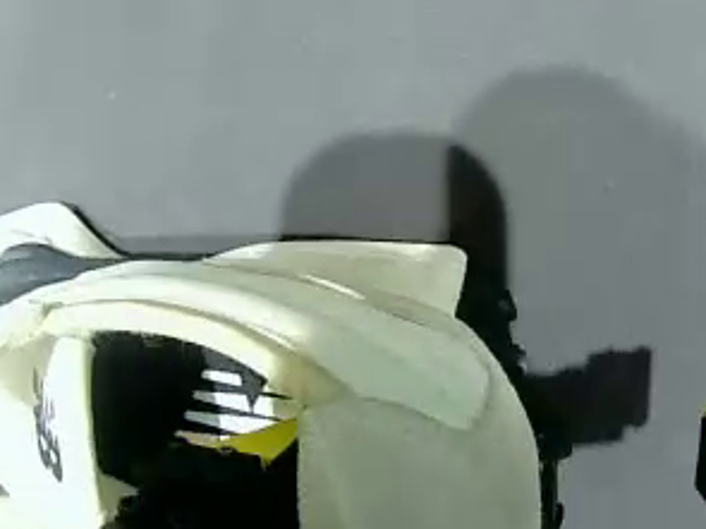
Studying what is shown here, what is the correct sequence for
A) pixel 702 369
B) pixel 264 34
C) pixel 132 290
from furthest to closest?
pixel 264 34
pixel 702 369
pixel 132 290

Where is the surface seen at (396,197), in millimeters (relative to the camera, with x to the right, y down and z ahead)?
(13, -21, 156)

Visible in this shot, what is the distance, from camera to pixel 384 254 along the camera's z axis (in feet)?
0.51

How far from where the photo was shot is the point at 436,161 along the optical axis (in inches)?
6.02

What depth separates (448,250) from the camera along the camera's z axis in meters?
0.15

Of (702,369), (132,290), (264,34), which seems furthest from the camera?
(264,34)

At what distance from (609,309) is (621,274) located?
1.2cm

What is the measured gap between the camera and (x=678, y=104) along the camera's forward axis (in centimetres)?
13.5

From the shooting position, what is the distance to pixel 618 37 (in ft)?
0.45

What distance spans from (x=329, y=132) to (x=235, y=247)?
49 mm

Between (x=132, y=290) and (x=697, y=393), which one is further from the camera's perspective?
(x=697, y=393)

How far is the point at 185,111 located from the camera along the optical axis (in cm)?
17.1

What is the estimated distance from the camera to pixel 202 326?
0.292ft

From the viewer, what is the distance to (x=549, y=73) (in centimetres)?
14.4

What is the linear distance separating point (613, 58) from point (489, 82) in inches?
1.68

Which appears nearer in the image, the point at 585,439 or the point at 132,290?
the point at 132,290

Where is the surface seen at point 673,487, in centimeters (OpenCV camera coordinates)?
(10.7, 8.3, 14.2)

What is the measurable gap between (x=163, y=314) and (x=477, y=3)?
5.20 inches

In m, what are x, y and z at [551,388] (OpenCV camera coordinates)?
(0.061, 0.041, 0.150)

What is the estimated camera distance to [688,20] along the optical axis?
131 millimetres

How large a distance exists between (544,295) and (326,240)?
2.78 inches

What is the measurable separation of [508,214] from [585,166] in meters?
0.03

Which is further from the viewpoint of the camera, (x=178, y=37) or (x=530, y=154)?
(x=178, y=37)
